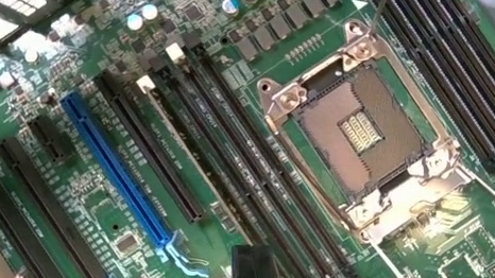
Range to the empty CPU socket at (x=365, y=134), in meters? 0.22 m
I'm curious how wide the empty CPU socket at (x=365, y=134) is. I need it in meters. 0.05 m
